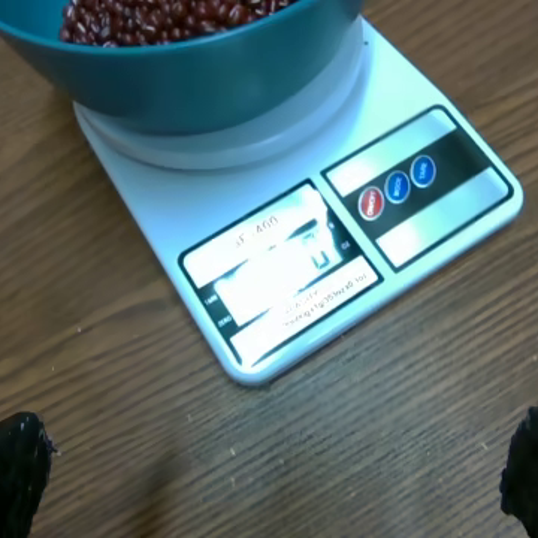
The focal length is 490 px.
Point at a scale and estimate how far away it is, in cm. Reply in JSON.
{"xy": [305, 209], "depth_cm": 21.0}
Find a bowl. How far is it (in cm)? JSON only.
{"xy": [192, 87], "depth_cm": 15.9}
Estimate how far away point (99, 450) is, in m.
0.196
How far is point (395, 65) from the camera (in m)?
0.236
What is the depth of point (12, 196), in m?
0.247
